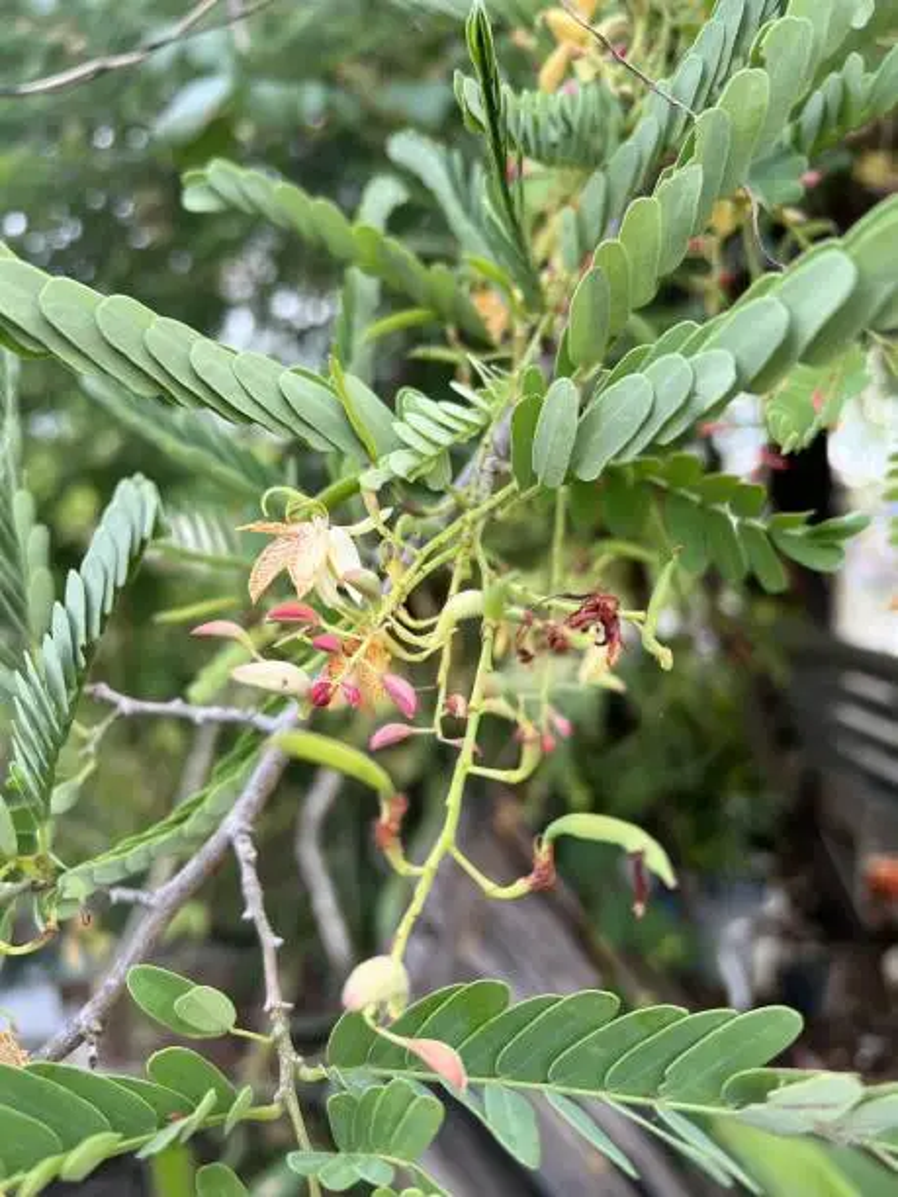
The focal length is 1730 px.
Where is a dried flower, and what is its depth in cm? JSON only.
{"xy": [306, 558], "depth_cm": 34.9}
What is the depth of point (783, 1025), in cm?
33.6
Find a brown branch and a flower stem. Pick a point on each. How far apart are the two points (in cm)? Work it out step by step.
Brown branch: pixel (272, 982), depth ≈ 36.7 cm
Flower stem: pixel (450, 798), depth ≈ 35.9 cm
Offset across the image ≈ 5.5 cm
Depth offset = 36.7 - 35.9 = 0.8 cm
Straight-line distance = √(offset across the image² + depth offset²) = √(5.5² + 0.8²) = 5.6 cm
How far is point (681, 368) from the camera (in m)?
0.322
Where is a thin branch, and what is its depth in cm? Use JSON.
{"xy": [173, 898], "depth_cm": 38.7}
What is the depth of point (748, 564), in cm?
44.4
